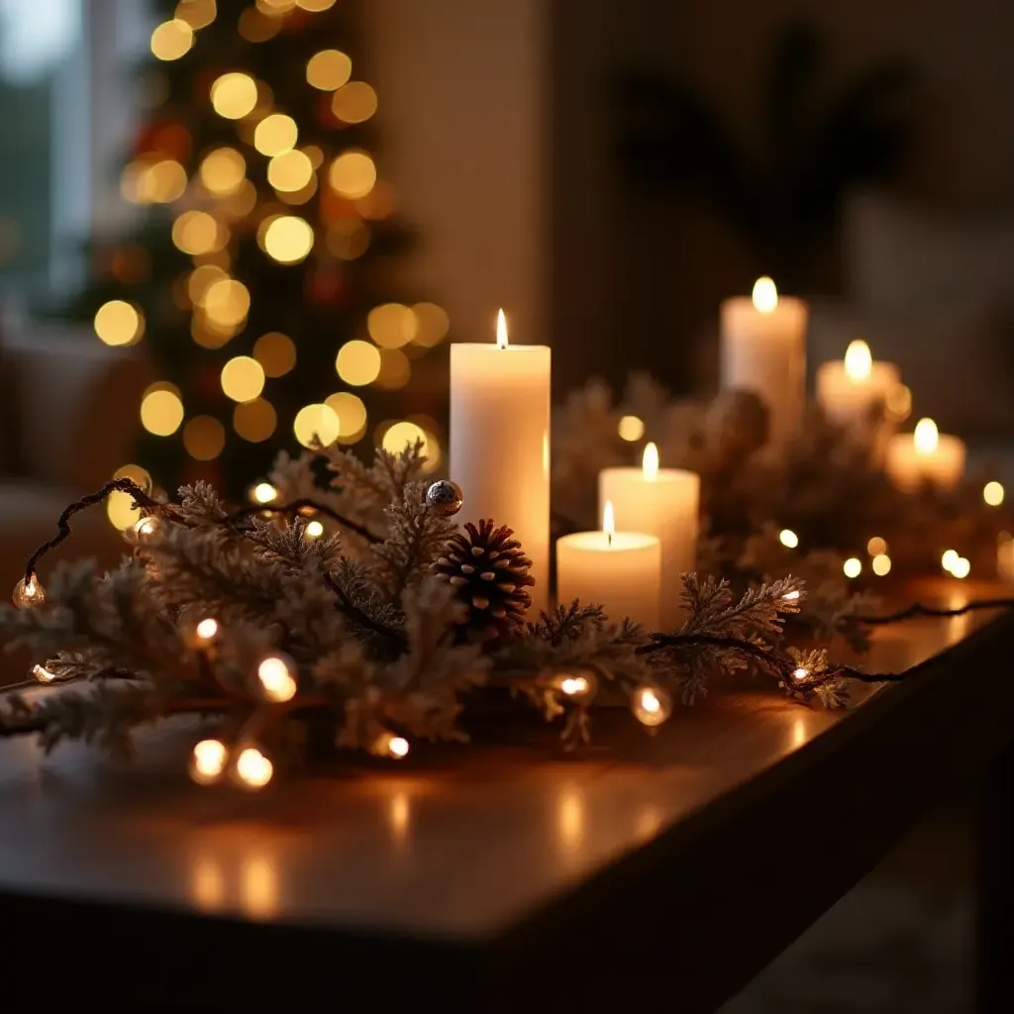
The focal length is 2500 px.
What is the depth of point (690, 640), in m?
1.657
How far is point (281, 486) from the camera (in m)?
1.865
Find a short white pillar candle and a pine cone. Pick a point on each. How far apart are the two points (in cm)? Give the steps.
Short white pillar candle: pixel (611, 571), depth ≈ 174.3 cm
Pine cone: pixel (488, 579), depth ≈ 162.0 cm
Difference across the image ≈ 8.5 cm
Depth difference = 174.3 − 162.0 = 12.3 cm
Distance = √(difference across the image² + depth difference²) = √(8.5² + 12.3²) = 15.0 cm
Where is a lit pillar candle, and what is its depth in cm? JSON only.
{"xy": [505, 442], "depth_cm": 176.0}
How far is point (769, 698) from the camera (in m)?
1.720
